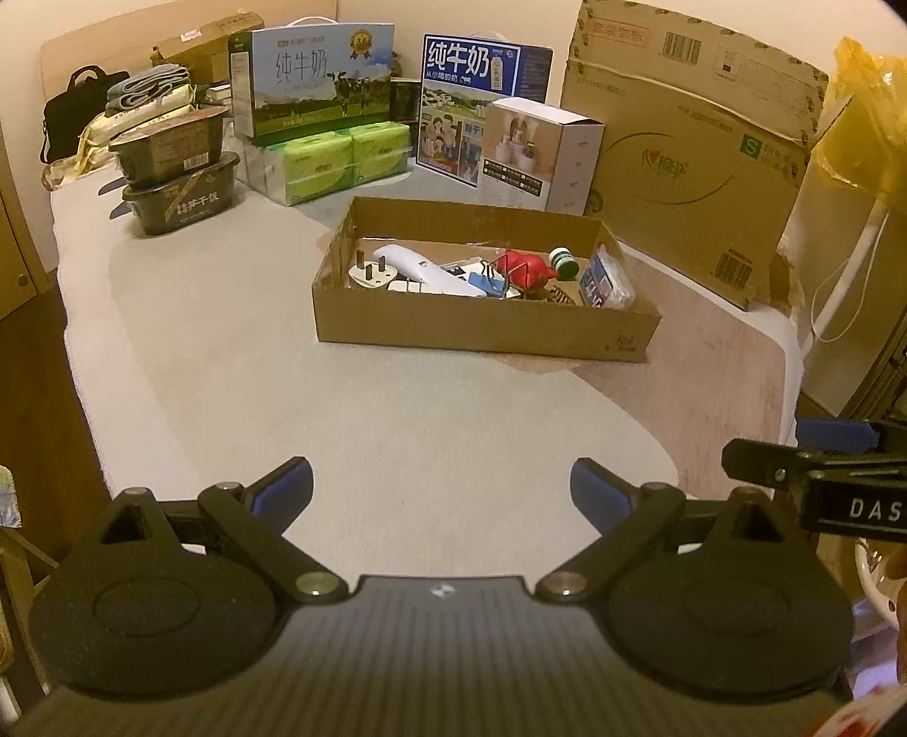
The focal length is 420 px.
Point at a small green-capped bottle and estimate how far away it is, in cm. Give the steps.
Position in the image: (564, 262)
Edges: (556, 248), (572, 280)
Size in pixels = √((572 − 556)² + (280 − 248)²) = 36 px
True size ≈ 4.6 cm
Depth = focal length × true size ÷ size in pixels = 420 × 4.6 ÷ 36 = 53.7 cm
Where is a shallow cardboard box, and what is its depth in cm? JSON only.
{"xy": [482, 332], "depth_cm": 39.1}
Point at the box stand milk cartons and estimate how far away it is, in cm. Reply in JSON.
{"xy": [318, 80], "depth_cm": 56.7}
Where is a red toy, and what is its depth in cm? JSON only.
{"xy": [525, 270], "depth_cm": 46.2}
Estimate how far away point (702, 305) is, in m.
0.525
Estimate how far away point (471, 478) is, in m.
0.310
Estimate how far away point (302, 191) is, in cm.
61.7
